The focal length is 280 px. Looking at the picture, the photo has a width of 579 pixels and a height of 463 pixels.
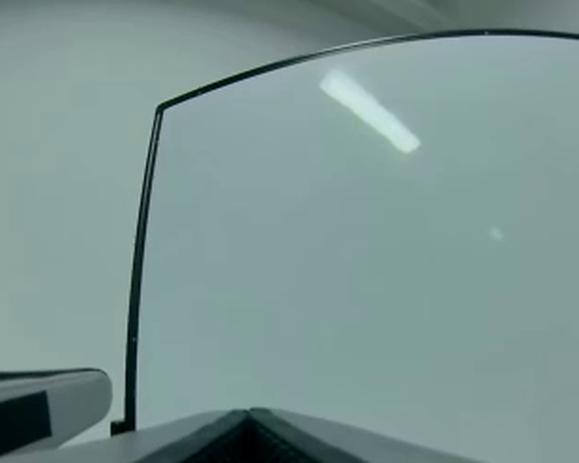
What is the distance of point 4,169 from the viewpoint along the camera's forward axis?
23.62 inches

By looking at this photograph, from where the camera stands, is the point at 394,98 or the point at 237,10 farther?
the point at 237,10

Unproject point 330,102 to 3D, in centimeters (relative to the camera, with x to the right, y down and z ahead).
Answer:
(6.5, -19.5, 41.9)

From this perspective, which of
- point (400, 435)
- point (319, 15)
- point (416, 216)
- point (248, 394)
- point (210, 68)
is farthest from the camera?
point (319, 15)

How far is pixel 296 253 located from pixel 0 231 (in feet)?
2.646

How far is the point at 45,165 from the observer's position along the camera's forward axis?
0.659m

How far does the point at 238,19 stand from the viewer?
1372 mm

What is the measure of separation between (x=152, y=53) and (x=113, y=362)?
3.841 feet

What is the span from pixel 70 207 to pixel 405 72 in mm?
832

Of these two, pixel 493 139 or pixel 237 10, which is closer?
pixel 493 139

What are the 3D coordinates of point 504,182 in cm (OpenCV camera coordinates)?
(26.7, -6.5, 31.6)

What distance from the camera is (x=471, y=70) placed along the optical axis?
39.3 cm

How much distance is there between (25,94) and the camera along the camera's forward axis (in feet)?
2.340

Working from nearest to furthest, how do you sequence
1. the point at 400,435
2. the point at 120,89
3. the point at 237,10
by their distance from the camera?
the point at 400,435
the point at 120,89
the point at 237,10

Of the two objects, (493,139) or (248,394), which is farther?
(493,139)

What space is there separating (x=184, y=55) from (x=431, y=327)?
4.290ft

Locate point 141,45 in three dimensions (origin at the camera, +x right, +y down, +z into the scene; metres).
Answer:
(-0.595, -0.808, 1.007)

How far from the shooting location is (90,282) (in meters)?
0.593

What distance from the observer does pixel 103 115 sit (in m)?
0.805

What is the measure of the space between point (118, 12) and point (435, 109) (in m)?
1.504

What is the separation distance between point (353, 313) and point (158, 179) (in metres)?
0.363

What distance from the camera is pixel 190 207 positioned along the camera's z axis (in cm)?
39.8

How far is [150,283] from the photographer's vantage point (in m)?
0.361
